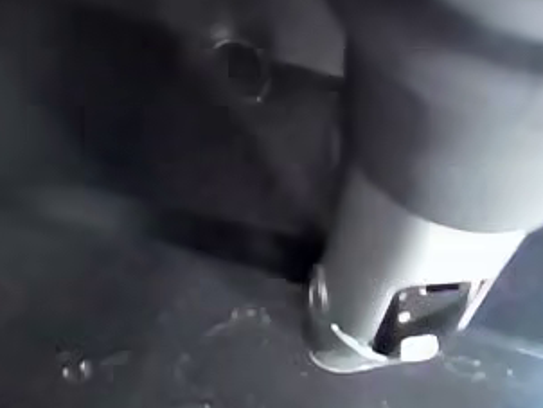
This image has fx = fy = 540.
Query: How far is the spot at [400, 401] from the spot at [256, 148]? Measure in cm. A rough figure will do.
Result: 7 centimetres
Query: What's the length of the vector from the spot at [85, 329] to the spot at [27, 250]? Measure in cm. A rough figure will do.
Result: 2 centimetres
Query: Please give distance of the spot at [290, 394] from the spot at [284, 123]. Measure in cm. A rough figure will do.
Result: 6 centimetres
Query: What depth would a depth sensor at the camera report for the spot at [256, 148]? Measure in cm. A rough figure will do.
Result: 12 centimetres
